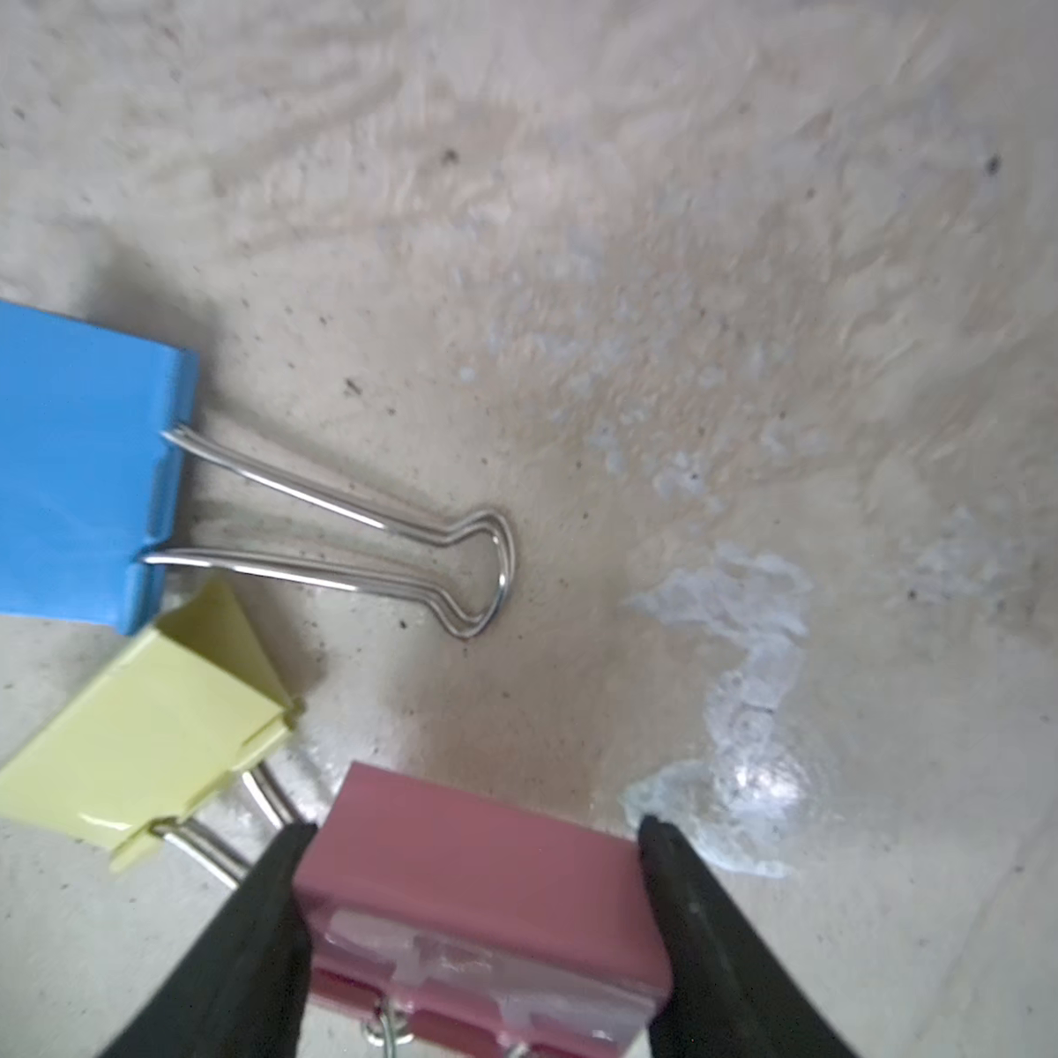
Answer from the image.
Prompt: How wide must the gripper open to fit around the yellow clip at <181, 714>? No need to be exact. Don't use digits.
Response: Three centimetres

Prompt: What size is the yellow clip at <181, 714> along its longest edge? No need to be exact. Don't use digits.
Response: Five centimetres

